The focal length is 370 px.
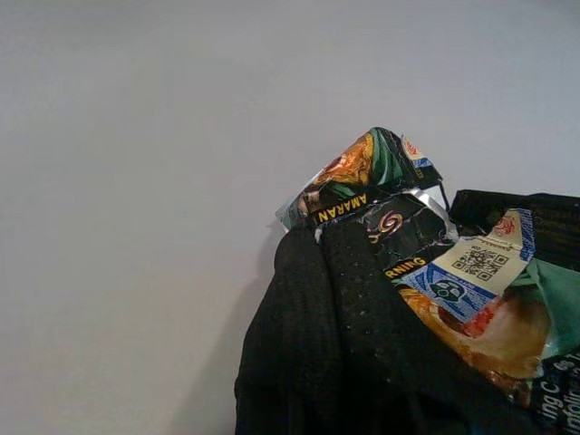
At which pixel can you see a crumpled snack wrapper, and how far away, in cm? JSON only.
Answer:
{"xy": [426, 263], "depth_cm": 10.4}

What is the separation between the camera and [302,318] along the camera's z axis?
0.207 feet

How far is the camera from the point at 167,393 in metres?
0.104

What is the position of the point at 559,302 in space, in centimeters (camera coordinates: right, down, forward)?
(5.8, 1.9, 8.0)

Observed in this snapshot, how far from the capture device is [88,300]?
0.400ft

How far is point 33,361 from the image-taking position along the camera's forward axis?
0.359ft

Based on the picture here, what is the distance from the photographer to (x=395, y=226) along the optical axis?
112mm

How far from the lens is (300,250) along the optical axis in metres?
0.083

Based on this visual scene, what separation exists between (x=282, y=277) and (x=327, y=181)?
4.7cm

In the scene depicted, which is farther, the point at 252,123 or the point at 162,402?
the point at 252,123

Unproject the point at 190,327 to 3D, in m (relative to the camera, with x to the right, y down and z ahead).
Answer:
(-0.031, 0.035, 0.116)

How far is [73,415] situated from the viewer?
10.0cm

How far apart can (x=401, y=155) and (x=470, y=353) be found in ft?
0.220

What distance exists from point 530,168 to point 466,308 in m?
0.116

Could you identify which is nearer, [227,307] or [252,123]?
[227,307]

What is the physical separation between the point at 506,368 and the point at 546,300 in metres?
0.020

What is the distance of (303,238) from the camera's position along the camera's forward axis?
91 millimetres

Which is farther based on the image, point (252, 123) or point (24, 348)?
point (252, 123)
